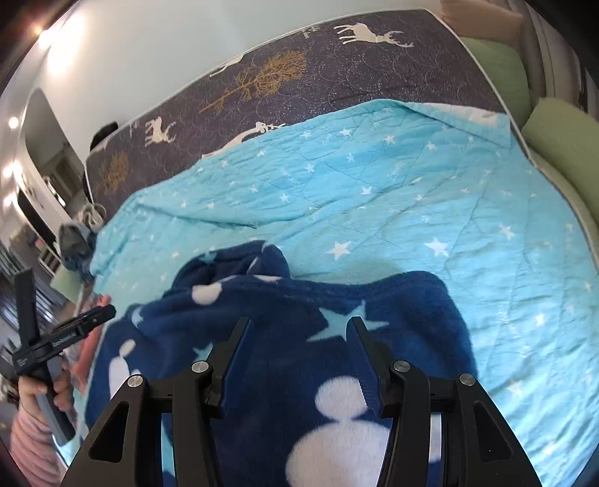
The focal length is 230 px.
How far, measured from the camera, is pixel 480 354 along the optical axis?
0.486 ft

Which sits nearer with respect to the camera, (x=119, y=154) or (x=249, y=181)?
(x=249, y=181)

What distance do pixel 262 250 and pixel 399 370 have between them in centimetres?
19.8

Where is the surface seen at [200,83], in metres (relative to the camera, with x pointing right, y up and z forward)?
(-0.430, 0.764, 0.704)

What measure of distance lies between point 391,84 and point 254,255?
2.041ft

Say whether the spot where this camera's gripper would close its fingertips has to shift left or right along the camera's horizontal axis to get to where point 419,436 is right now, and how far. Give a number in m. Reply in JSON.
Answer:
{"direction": "right", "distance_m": 0.030}

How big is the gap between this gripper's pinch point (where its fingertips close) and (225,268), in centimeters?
17.1

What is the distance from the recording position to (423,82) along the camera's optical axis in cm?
44.2

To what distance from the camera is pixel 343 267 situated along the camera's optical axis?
248 mm

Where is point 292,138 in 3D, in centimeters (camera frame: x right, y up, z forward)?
(-2.2, 30.8, 51.8)

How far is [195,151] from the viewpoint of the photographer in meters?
0.687

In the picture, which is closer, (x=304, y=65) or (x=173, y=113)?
(x=304, y=65)

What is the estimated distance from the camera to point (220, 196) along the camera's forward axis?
547 millimetres

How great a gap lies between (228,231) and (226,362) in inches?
18.47

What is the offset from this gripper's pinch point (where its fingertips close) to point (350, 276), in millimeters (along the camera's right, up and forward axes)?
(49, 22, 107)

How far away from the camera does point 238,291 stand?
0.610 ft

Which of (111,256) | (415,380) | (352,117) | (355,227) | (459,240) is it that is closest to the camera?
(415,380)

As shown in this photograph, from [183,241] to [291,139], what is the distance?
374 millimetres

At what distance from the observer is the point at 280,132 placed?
53.2cm

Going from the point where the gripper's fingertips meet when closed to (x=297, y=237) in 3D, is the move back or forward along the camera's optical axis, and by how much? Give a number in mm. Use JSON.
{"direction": "forward", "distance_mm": 185}

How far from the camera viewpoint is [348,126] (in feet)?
1.591

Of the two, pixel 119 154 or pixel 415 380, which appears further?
pixel 119 154

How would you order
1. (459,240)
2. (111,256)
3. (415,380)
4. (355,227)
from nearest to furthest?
(415,380)
(459,240)
(355,227)
(111,256)

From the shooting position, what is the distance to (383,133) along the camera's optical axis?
45.5 centimetres

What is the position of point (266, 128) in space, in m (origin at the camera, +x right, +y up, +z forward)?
(-0.096, 0.374, 0.568)

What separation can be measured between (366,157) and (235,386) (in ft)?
1.644

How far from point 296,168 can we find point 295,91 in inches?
12.50
